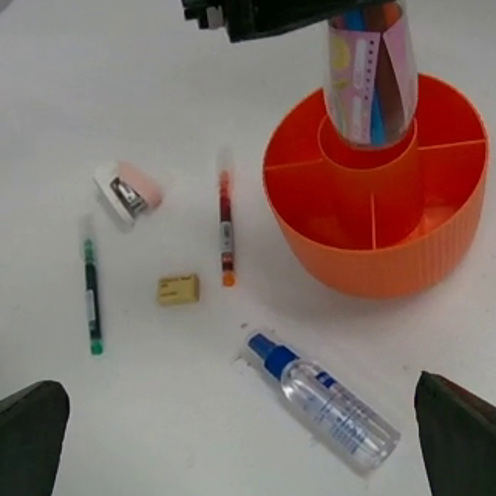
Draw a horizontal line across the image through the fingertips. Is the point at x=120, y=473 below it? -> Yes.
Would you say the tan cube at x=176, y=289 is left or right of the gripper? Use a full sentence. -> Relative to the end effector, the tan cube at x=176, y=289 falls on the left.
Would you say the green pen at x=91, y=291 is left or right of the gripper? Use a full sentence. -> Relative to the end effector, the green pen at x=91, y=291 falls on the left.
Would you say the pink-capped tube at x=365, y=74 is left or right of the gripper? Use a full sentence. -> Relative to the end effector, the pink-capped tube at x=365, y=74 falls on the right.
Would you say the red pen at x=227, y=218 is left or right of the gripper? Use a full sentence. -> Relative to the end effector, the red pen at x=227, y=218 falls on the left.
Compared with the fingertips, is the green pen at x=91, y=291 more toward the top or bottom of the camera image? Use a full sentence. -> The green pen at x=91, y=291 is nearer the top of the camera image than the fingertips.
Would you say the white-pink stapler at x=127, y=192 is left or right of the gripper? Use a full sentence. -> Relative to the end effector, the white-pink stapler at x=127, y=192 falls on the left.
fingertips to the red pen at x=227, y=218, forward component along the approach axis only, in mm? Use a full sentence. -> The axial distance from the jaws to the red pen at x=227, y=218 is 315mm.
